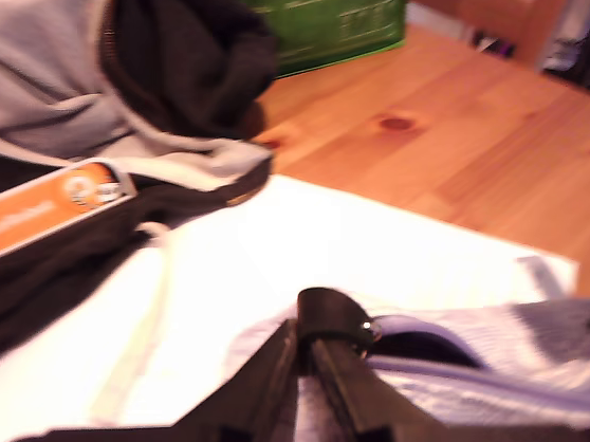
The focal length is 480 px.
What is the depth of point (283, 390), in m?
0.100
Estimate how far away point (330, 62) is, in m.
0.470
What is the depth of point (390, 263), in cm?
30.1
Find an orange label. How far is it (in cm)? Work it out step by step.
Location: (18, 217)
Edge pixels: (36, 180), (56, 230)
Apparent size = sqrt((56 - 36)^2 + (230 - 180)^2) = 54 px
True size: about 3.5 cm
Depth = focal length * true size / apparent size = 480 * 3.5 / 54 = 31.1 cm
